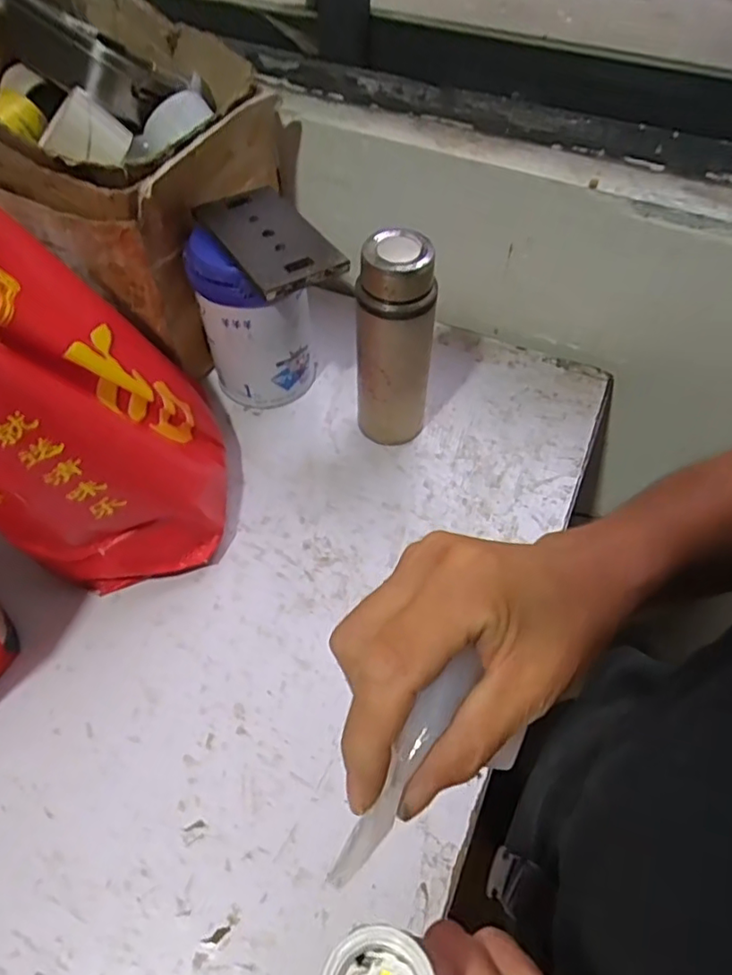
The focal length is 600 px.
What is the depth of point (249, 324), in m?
0.642
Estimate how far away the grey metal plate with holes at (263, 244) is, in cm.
61.3
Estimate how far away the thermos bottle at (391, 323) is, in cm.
63.9
